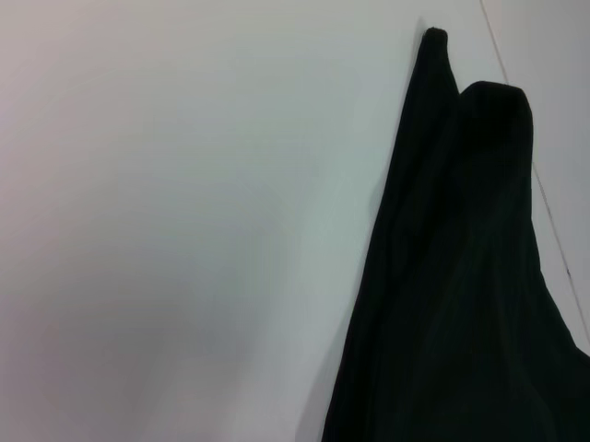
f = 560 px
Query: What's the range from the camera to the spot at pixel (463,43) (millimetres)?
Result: 350 mm
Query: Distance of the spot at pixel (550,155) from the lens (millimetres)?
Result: 549 mm
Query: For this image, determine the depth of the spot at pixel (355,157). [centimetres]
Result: 23.5 cm
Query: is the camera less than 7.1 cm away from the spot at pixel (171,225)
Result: no
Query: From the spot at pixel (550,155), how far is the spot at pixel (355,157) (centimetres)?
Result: 38.9 cm
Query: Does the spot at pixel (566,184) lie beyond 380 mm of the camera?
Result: yes
